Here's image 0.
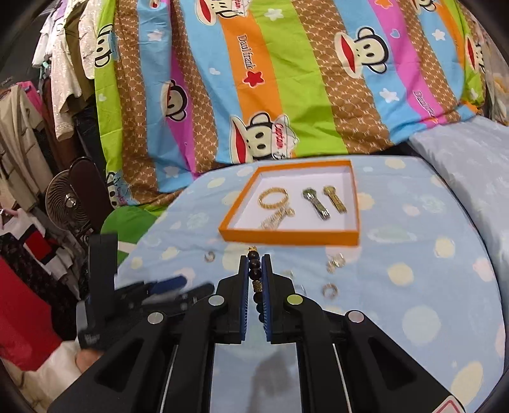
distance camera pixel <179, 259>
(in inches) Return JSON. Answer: {"value_in": 12.7}
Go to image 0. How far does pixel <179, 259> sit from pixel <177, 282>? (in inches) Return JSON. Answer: {"value_in": 2.7}
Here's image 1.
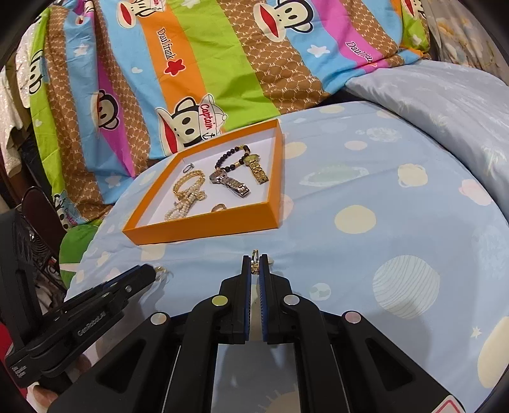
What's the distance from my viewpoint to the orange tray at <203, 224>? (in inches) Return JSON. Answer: {"value_in": 7.2}
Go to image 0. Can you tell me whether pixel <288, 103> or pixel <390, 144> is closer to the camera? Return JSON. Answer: {"value": "pixel <390, 144>"}
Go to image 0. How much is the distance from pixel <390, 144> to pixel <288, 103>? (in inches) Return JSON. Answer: {"value_in": 12.6}
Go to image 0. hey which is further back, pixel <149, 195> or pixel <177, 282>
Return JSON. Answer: {"value": "pixel <149, 195>"}
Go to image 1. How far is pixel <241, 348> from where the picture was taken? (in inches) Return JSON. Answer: {"value_in": 4.3}
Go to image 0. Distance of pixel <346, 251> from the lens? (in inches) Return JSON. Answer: {"value_in": 9.2}
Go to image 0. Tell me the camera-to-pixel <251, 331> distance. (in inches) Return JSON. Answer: {"value_in": 7.5}
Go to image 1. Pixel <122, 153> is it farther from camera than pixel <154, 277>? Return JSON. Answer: {"value": true}
